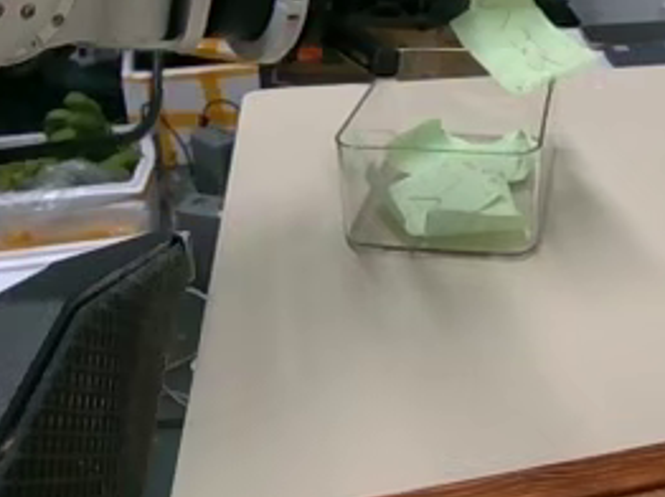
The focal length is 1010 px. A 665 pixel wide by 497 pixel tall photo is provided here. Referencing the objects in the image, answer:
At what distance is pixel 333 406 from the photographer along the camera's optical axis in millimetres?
384

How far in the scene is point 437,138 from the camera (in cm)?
57.0

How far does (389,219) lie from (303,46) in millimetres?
94

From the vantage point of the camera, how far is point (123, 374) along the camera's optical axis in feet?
0.273

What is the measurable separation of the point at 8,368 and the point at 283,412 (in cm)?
31.6

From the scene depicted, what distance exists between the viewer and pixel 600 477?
318 mm

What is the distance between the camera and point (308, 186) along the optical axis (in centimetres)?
55.5

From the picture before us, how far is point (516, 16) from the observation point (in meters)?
0.488

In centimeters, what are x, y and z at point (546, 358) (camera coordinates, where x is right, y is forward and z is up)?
(8.7, 40.2, -4.5)

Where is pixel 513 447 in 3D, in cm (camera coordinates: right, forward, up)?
(6.5, 35.3, -7.0)

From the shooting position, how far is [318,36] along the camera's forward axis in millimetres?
464

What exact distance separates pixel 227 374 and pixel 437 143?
219mm

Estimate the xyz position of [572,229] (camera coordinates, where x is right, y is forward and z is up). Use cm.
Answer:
(12.1, 49.2, 1.0)

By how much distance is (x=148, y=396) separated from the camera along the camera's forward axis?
0.089 meters

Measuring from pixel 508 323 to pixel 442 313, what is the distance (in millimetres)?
29

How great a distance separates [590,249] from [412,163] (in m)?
0.096

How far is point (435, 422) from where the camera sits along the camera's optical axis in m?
0.370

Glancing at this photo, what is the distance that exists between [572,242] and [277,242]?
0.476 ft
